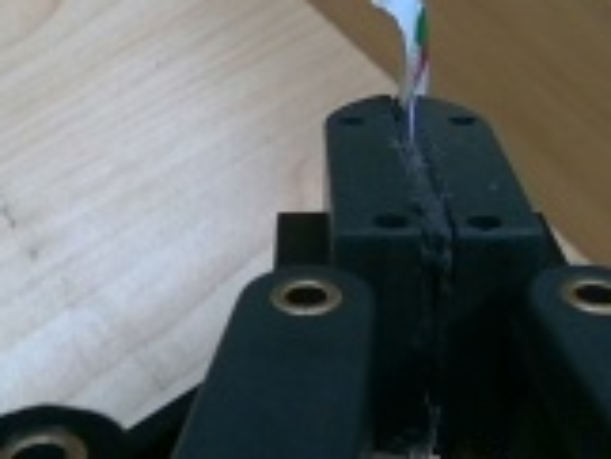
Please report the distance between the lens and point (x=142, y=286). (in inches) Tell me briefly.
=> Point (x=142, y=286) has a depth from the camera of 8.1 in.
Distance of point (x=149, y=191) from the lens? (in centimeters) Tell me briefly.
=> Measured from the camera, point (x=149, y=191) is 22.0 cm away.
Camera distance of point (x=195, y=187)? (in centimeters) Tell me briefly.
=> Point (x=195, y=187) sits 22.1 cm from the camera.
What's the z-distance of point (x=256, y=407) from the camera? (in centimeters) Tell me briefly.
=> The distance from the camera to point (x=256, y=407) is 6.4 cm.
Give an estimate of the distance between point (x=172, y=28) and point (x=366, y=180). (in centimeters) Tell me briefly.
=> Point (x=366, y=180) lies at a distance from point (x=172, y=28) of about 16.8 cm.
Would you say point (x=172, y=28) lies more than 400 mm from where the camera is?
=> Nope
